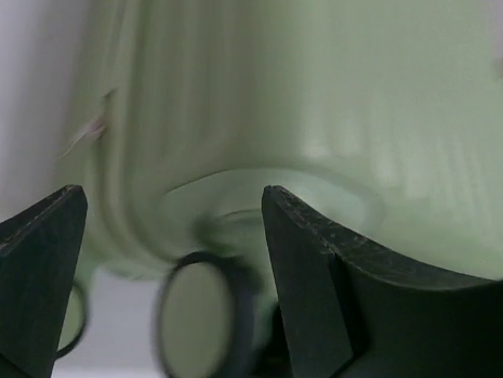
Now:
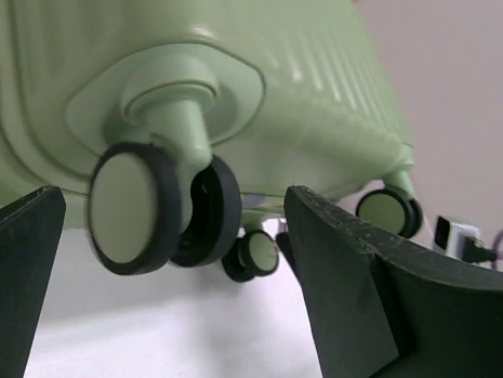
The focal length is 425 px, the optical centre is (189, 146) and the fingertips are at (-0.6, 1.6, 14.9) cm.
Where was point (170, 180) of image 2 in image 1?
[248, 306]
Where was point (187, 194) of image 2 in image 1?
[265, 323]
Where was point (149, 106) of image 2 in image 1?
[242, 220]
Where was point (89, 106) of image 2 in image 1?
[185, 201]
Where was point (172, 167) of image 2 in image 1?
[253, 292]
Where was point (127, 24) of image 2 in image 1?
[234, 136]
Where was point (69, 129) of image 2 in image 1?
[163, 216]
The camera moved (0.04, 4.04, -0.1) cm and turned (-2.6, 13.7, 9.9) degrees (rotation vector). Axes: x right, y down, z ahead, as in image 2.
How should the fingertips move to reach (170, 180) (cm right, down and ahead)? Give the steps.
Same point in image 1: (248, 306)
Lens distortion: small
With the camera's turn undone = (248, 306) rotated by (2.6, -13.7, -9.9) degrees = (171, 279)
Parallax in y = 279 - 180 = 99 px
Pixels from centre = 279 - 146 = 133 px
Depth = (focal length * move down - pixels from centre * move ahead) / parallax = (425 * 4.04 - 133 * (-0.1)) / 99 = (1717 - (-13.3)) / 99 = 1730.3 / 99 = 17.5 cm
Right of the camera = (x - centre x) * depth / focal length = (170 - 189) * 17.5 / 425 = -0.8 cm
Down from the camera = (y - centre y) * depth / focal length = (180 - 146) * 17.5 / 425 = 1.4 cm
From the fingertips = (right, down, depth) - fingertips = (-0.8, 1.4, 17.5) - (-0.6, 1.6, 14.9) = (-0.2, -0.2, 2.6) cm
Between the fingers? no
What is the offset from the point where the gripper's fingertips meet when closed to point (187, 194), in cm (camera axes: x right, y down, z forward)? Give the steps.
Same point in image 1: (265, 323)
Lens distortion: small
With the camera's turn undone = (265, 323) rotated by (2.6, -13.7, -9.9) degrees = (189, 291)
Parallax in y = 291 - 194 = 97 px
Pixels from centre = 291 - 146 = 145 px
Depth = (focal length * move down - pixels from centre * move ahead) / parallax = (425 * 4.04 - 145 * (-0.1)) / 97 = (1717 - (-14.5)) / 97 = 1731.5 / 97 = 17.9 cm
Right of the camera = (x - centre x) * depth / focal length = (187 - 189) * 17.9 / 425 = -0.1 cm
Down from the camera = (y - centre y) * depth / focal length = (194 - 146) * 17.9 / 425 = 2.0 cm
From the fingertips = (right, down, depth) - fingertips = (-0.1, 2.0, 17.9) - (-0.6, 1.6, 14.9) = (0.5, 0.4, 3.0) cm
Between the fingers? no
